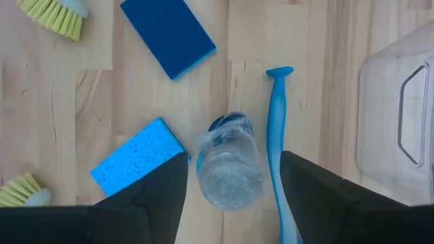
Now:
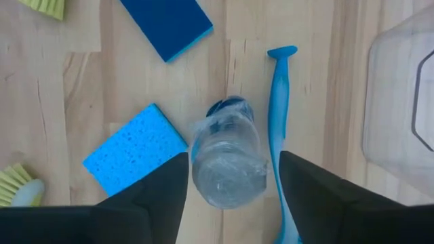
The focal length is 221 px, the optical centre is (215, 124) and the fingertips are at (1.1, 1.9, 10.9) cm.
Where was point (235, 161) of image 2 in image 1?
[236, 168]
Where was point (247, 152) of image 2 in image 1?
[247, 161]
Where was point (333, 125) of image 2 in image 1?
[328, 140]
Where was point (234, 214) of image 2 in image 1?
[235, 217]
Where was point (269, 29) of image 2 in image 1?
[268, 51]
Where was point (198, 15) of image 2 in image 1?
[202, 38]
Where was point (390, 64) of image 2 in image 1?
[378, 83]
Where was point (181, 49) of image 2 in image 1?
[186, 68]
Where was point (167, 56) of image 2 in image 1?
[173, 74]
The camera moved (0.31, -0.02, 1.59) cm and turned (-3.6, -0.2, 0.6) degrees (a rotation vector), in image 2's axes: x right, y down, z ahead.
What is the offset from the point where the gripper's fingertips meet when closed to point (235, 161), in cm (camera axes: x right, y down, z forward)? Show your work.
Match in image 1: (236, 168)
Lens distortion: small
Without the rotation = (236, 168) rotated by (3.6, 0.2, -0.6) degrees = (237, 154)
Shift in y = 154 - 161 = -7 px, too small to triangulate
Estimated depth ≈ 8.5 cm
Right of the camera = (x - centre x) · depth / focal length = (235 - 215) · 8.5 / 221 = 0.8 cm
Down from the camera = (y - centre y) · depth / focal length = (161 - 124) · 8.5 / 221 = 1.4 cm
From the fingertips = (right, down, depth) - fingertips = (0.8, 1.4, 8.5) - (1.1, 1.9, 10.9) = (-0.3, -0.5, -2.4) cm
Would the fingertips close on that exact spot? maybe
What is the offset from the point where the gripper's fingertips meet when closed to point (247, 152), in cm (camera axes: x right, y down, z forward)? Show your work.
Match in image 1: (247, 161)
Lens distortion: small
Without the rotation = (247, 161) rotated by (3.6, 0.2, -0.6) degrees = (248, 147)
Shift in y = 147 - 152 = -5 px, too small to triangulate
Estimated depth ≈ 9.0 cm
Right of the camera = (x - centre x) · depth / focal length = (247 - 215) · 9.0 / 221 = 1.3 cm
Down from the camera = (y - centre y) · depth / focal length = (152 - 124) · 9.0 / 221 = 1.1 cm
From the fingertips = (right, down, depth) - fingertips = (1.3, 1.1, 9.0) - (1.1, 1.9, 10.9) = (0.2, -0.8, -1.9) cm
Would the fingertips close on that exact spot? maybe
